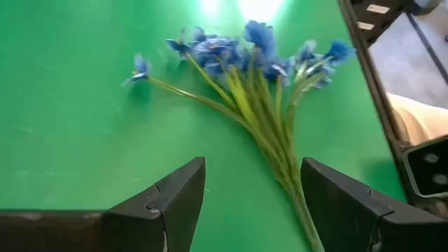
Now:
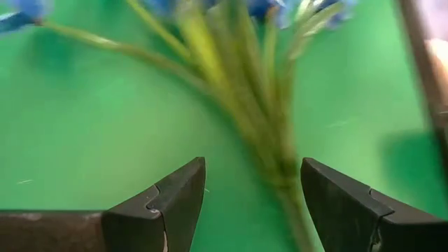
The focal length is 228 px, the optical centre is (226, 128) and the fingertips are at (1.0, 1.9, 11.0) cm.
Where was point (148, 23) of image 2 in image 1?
[205, 81]
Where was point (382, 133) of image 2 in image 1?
[358, 159]
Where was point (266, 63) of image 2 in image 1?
[276, 107]
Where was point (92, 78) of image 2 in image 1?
[169, 114]
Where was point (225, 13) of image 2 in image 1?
[252, 76]
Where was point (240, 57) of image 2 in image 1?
[261, 103]
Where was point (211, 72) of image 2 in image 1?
[244, 111]
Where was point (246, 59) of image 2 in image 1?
[264, 104]
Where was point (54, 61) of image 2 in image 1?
[145, 102]
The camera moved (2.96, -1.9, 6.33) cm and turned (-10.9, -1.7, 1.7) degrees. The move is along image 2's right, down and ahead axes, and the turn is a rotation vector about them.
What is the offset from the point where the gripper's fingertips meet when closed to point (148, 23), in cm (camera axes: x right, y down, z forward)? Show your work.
Same point in image 1: (205, 81)
Lens distortion: small
Corrected for the turn = (205, 81) rotated by (10.9, 1.7, -1.7) degrees = (209, 34)
Shift in x = 209 − 148 = 61 px
Pixels from centre = 209 − 226 = -17 px
Depth = (focal length × move right − pixels from centre × move ahead) / shift = (228 × 2.96 − (-17) × 6.33) / 61 = (674.88 − (-107.61)) / 61 = 782.49 / 61 = 12.8 cm
Right of the camera = (x − centre x) × depth / focal length = (148 − 226) × 12.8 / 228 = -4.4 cm
Down from the camera = (y − centre y) × depth / focal length = (23 − 128) × 12.8 / 228 = -5.9 cm
Offset = (right, down, depth) − fingertips = (-4.4, -5.9, 12.8) − (1.0, 1.9, 11.0) = (-5.4, -7.8, 1.8) cm
Would closing now pinch that exact spot? no
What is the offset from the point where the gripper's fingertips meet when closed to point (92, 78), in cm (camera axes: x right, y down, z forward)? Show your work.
Same point in image 1: (169, 114)
Lens distortion: small
Corrected for the turn = (169, 114) rotated by (10.9, 1.7, -1.7) degrees = (174, 71)
Shift in x = 174 − 92 = 82 px
Pixels from centre = 174 − 226 = -52 px
Depth = (focal length × move right − pixels from centre × move ahead) / shift = (228 × 2.96 − (-52) × 6.33) / 82 = (674.88 − (-329.16)) / 82 = 1004.04 / 82 = 12.2 cm
Right of the camera = (x − centre x) × depth / focal length = (92 − 226) × 12.2 / 228 = -7.2 cm
Down from the camera = (y − centre y) × depth / focal length = (78 − 128) × 12.2 / 228 = -2.7 cm
Offset = (right, down, depth) − fingertips = (-7.2, -2.7, 12.2) − (1.0, 1.9, 11.0) = (-8.2, -4.6, 1.2) cm
Would closing now pinch that exact spot? no
